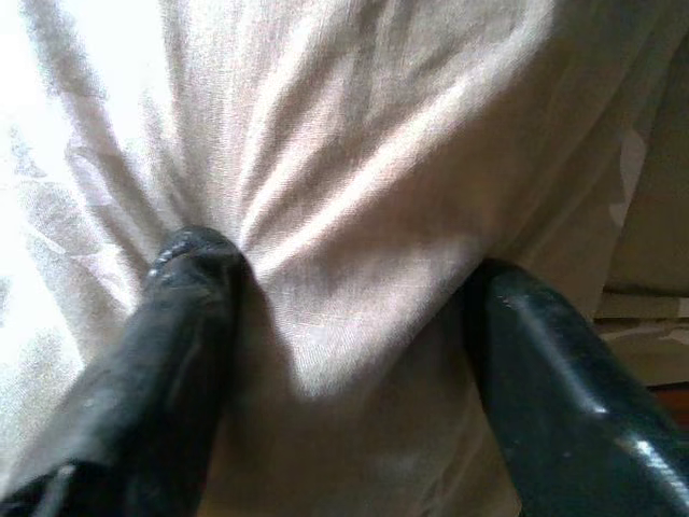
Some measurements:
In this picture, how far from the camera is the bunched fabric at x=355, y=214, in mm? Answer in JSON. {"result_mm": 75}
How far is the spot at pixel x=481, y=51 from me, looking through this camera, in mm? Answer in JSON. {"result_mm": 71}
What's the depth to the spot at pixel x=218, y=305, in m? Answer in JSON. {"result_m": 0.074}
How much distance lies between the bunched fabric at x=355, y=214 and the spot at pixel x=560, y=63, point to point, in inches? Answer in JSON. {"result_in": 1.8}
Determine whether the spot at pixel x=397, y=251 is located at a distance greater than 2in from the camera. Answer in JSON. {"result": true}
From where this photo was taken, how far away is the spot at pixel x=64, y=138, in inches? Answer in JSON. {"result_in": 3.6}
